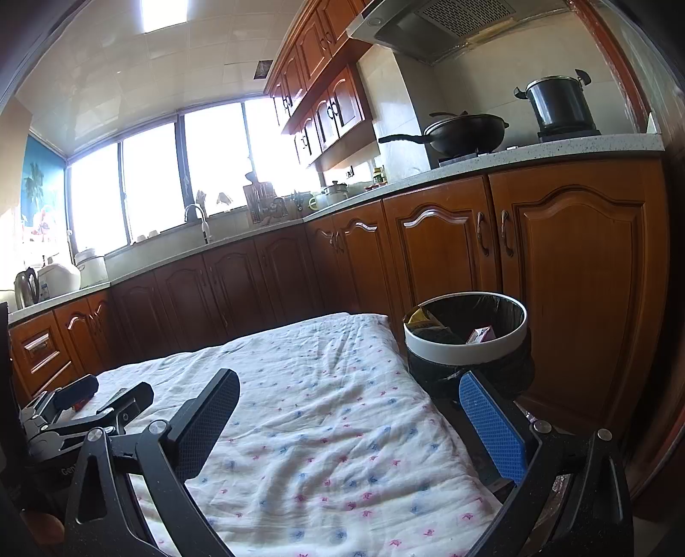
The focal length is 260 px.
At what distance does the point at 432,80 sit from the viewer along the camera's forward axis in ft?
3.141

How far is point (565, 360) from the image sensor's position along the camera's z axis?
46.3 cm

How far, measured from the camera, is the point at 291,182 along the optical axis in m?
2.228

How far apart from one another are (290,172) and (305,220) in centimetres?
92.7

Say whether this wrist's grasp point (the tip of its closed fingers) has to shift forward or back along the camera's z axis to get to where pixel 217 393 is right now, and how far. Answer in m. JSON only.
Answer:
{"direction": "back", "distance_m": 0.040}

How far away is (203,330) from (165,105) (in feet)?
6.980

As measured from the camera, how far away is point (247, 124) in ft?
6.640

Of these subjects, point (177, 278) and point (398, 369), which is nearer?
point (398, 369)

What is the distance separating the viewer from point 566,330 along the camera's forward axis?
451 millimetres

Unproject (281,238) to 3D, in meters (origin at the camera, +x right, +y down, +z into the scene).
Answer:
(-0.435, -0.359, 1.659)

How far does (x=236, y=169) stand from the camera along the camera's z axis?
2055 millimetres

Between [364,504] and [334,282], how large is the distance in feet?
4.673

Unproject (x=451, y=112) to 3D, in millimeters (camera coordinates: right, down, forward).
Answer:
(512, -899, 1007)

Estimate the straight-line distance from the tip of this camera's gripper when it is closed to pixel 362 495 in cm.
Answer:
12.7

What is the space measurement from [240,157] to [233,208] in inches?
21.85

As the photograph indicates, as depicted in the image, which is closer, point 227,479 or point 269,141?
point 227,479

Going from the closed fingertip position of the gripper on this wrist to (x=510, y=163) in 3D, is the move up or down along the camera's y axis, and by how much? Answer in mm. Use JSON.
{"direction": "up", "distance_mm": 316}

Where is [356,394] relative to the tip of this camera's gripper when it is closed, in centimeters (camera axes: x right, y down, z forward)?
(0.9, 8.5, 17.3)

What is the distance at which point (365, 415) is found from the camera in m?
0.260

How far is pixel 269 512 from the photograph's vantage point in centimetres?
15.3

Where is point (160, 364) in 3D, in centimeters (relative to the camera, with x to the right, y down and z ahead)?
(-45.6, 17.1, 50.7)

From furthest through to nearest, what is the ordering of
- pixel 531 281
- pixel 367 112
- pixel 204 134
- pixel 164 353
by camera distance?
pixel 204 134
pixel 164 353
pixel 367 112
pixel 531 281

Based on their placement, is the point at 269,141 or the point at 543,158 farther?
the point at 269,141

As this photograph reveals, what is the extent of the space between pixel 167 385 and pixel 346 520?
44.3cm

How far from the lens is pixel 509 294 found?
1.899ft

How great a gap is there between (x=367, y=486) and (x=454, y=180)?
0.688 meters

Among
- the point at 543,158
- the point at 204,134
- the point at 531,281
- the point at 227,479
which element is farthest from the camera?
the point at 204,134
